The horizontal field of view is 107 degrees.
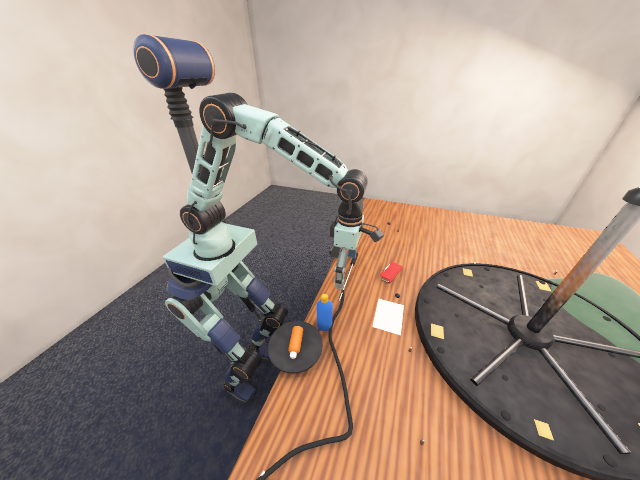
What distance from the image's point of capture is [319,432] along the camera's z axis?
610mm

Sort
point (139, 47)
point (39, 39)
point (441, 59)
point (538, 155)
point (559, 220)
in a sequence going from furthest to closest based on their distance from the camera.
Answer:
point (559, 220) > point (538, 155) > point (441, 59) > point (39, 39) > point (139, 47)

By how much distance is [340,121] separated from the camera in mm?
2995

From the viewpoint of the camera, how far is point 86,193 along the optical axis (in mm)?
1624

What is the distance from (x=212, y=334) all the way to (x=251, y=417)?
656mm

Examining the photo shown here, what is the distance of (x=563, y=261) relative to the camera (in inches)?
45.11

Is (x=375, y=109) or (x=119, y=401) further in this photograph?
(x=375, y=109)

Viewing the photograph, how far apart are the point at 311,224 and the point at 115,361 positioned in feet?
6.724

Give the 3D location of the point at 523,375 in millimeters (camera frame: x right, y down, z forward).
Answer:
(597, 398, 693)

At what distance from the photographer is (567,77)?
2.135 meters

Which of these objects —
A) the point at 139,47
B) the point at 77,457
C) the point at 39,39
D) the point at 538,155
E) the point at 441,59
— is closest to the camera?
the point at 139,47

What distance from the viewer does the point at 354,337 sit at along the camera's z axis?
2.714 ft

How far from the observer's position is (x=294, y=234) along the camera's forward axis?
268.3 cm

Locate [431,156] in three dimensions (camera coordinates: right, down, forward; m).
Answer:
(1.351, -1.012, 2.859)

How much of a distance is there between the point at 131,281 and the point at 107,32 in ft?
5.930

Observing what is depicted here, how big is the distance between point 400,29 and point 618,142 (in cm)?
228.3

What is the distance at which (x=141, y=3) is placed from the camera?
1.714 m

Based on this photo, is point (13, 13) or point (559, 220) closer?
point (13, 13)

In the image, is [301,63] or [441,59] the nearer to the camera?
[441,59]

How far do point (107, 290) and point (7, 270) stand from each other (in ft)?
1.876

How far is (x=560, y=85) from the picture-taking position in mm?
2177

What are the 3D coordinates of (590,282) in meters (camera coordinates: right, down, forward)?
(1.131, 0.178, 0.986)

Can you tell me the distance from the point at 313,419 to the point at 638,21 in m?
3.550
